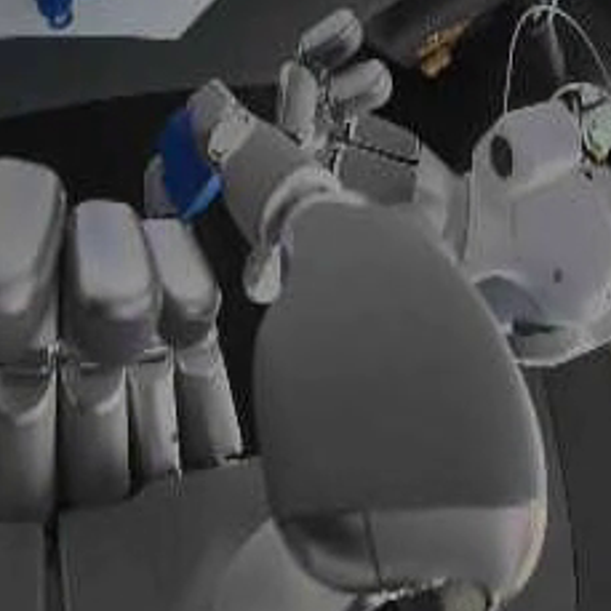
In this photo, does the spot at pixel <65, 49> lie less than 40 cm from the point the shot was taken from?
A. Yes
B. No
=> A. Yes
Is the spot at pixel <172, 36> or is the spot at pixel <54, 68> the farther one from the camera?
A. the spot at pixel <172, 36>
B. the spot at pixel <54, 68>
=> A. the spot at pixel <172, 36>
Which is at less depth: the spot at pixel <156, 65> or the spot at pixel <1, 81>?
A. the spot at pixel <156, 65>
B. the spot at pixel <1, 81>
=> B. the spot at pixel <1, 81>
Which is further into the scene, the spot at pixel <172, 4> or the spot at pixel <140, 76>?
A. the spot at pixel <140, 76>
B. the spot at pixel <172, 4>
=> A. the spot at pixel <140, 76>
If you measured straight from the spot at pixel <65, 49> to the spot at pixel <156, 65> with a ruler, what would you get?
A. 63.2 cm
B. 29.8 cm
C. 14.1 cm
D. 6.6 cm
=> C. 14.1 cm
